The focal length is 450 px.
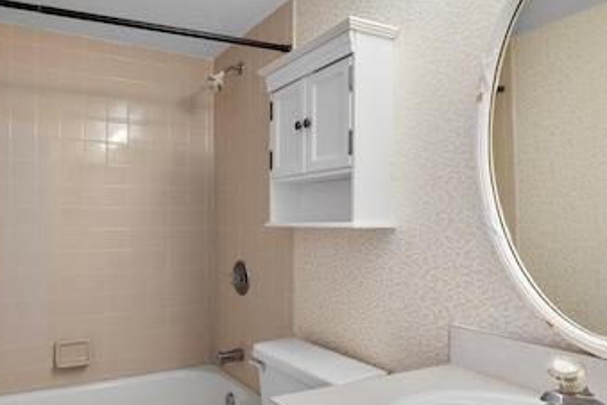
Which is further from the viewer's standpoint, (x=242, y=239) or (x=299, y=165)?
(x=242, y=239)

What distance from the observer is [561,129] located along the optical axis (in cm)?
112

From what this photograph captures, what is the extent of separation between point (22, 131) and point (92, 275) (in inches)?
32.2

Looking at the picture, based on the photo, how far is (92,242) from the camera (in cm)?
228

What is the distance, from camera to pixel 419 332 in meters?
1.40

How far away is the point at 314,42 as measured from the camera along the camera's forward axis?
1545 mm

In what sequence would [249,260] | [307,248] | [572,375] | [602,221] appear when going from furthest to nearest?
1. [249,260]
2. [307,248]
3. [602,221]
4. [572,375]

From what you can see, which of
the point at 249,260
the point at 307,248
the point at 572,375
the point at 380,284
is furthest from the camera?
the point at 249,260

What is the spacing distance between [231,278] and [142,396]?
819 millimetres

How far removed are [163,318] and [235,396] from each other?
2.04 feet

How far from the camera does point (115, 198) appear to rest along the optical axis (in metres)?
2.36

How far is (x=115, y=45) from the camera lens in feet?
7.90

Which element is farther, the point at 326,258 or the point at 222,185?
the point at 222,185

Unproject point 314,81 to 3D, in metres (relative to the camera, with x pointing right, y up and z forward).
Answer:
(0.02, 0.41, 1.60)

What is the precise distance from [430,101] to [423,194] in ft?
0.89

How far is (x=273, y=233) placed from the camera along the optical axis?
6.90ft

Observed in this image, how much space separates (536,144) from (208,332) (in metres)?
2.04

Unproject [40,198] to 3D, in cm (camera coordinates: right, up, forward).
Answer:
(-137, 2, 214)

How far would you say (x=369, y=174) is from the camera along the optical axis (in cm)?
148

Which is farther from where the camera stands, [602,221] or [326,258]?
[326,258]

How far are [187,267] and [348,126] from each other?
1517mm

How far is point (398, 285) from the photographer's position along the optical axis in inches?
58.2

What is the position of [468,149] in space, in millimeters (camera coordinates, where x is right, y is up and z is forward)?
(424, 135, 1308)
